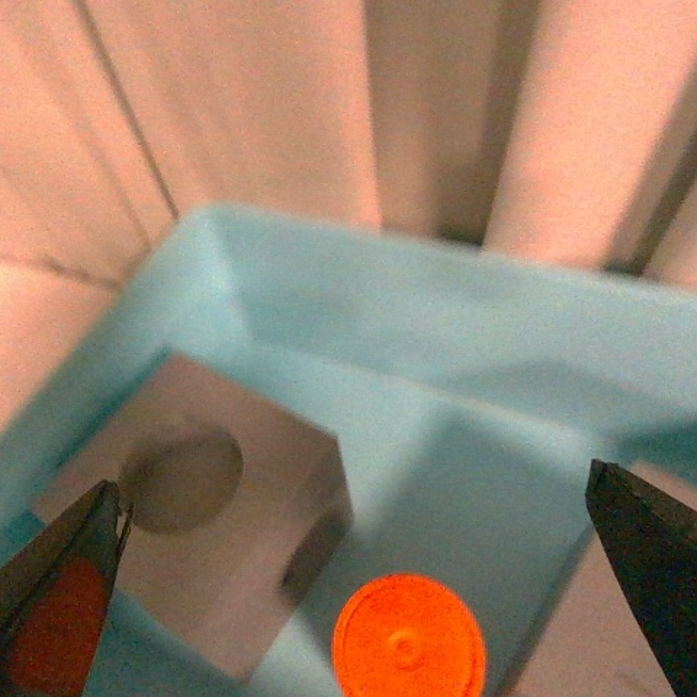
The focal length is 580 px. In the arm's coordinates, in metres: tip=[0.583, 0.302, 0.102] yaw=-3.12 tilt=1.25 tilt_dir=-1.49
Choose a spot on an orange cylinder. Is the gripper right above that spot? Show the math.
Orange cylinder: pixel (411, 641)
Spot straight below the gripper: (355, 645)
Gap right in the image ≈ 0.017 m
Gap up in the image ≈ 0.001 m
Image right, in the arm's axes = (cos(yaw), sin(yaw)) = (cos(-3.12), sin(-3.12)) = (-1.000, -0.022)
Image up, in the arm's axes = (-sin(yaw), cos(yaw)) = (0.022, -1.000)
Move = gap right × image right + gap up × image up = 0.017 × (-1.000, -0.022) + 0.001 × (0.022, -1.000) = (-0.017, -0.001) m
Goal = tip + move = (0.583, 0.302) + (-0.017, -0.001) = (0.566, 0.301) m
Distance to move = √((-0.017)² + (-0.001)²) = 0.017 m
Lined up (within 0.02 m)? 0.017 < 0.02, so yes
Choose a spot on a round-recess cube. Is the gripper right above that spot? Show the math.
Round-recess cube: pixel (193, 508)
Spot straight below the gripper: (355, 645)
Gap right in the image ≈ -0.056 m
Gap up in the image ≈ 0.049 m
Image right, in the arm's axes = (cos(yaw), sin(yaw)) = (cos(-3.12), sin(-3.12)) = (-1.000, -0.022)
Image up, in the arm's axes = (-sin(yaw), cos(yaw)) = (0.022, -1.000)
Move = gap right × image right + gap up × image up = -0.056 × (-1.000, -0.022) + 0.049 × (0.022, -1.000) = (0.057, -0.048) m
Goal = tip + move = (0.583, 0.302) + (0.057, -0.048) = (0.640, 0.254) m
Distance to move = √(0.057² + (-0.048)²) = 0.075 m
Lined up (within 0.02 m)? 0.075 ≥ 0.02, so no
